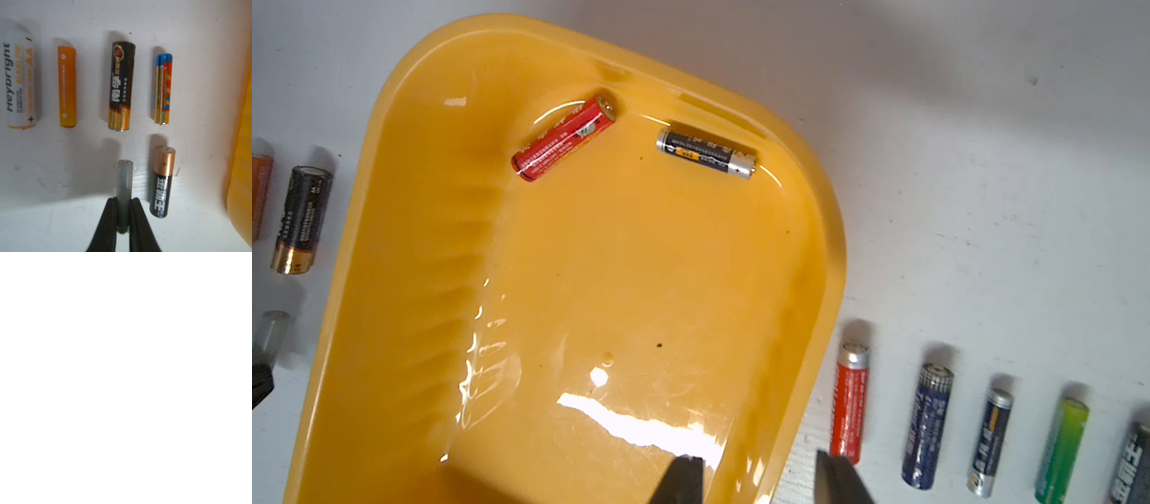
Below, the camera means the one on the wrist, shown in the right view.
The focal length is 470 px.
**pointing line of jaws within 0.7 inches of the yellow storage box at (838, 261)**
No.

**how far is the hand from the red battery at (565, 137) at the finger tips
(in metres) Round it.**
0.15 metres.

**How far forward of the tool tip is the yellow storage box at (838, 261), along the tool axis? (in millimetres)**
59 millimetres.

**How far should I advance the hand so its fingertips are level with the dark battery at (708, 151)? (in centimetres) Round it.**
12 centimetres.

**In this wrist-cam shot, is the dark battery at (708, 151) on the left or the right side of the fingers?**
Left.

